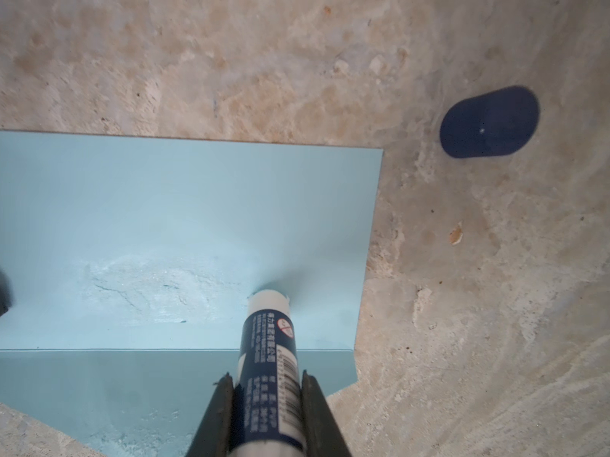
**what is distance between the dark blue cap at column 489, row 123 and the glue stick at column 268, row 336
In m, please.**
0.123 m

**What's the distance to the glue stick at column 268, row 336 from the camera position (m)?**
0.102 m

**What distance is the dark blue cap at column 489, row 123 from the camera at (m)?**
0.120 m

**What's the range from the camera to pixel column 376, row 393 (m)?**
0.172 m

